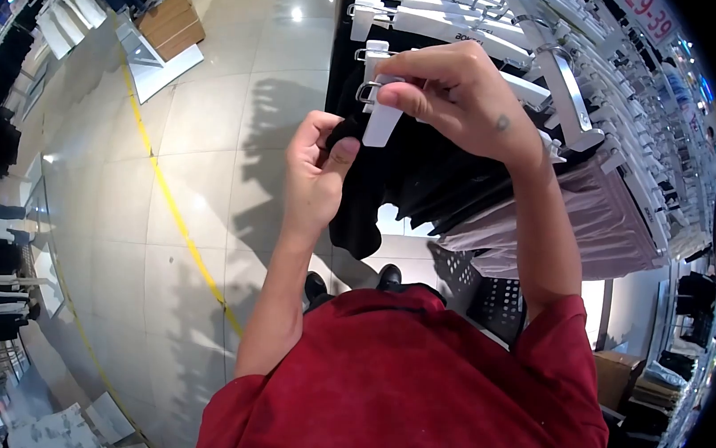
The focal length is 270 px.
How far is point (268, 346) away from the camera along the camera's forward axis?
299mm

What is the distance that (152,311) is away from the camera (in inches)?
51.46

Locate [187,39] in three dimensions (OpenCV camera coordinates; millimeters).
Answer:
(-1265, -1504, 1465)

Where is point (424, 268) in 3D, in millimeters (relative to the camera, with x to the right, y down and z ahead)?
(382, 246, 1505)

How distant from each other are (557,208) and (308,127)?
231 millimetres

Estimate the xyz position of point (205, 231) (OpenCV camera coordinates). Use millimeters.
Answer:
(-883, 36, 1414)

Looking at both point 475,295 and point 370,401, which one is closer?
point 370,401

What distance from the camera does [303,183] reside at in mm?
235

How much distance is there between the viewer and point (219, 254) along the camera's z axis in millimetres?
1423

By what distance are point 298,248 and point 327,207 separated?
0.056 m

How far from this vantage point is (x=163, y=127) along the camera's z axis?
4.766 feet

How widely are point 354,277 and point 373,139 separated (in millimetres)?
1283

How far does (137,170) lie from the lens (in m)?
1.399

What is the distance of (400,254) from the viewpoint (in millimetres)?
1494

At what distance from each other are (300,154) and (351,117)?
0.185ft

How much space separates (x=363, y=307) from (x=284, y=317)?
209 mm

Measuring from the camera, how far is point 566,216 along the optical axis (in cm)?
21.4

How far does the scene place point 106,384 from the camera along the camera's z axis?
1138mm

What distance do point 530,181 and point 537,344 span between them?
187mm
